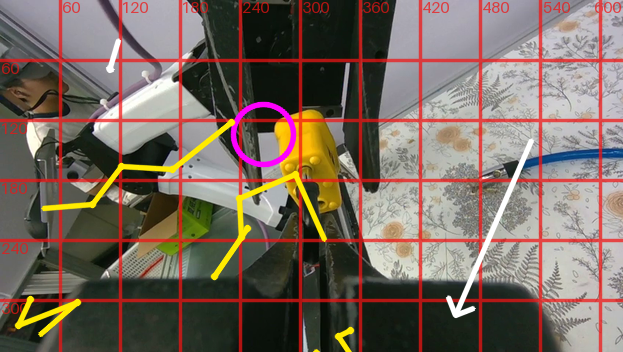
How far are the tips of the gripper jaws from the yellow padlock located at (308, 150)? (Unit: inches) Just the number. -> 1.3
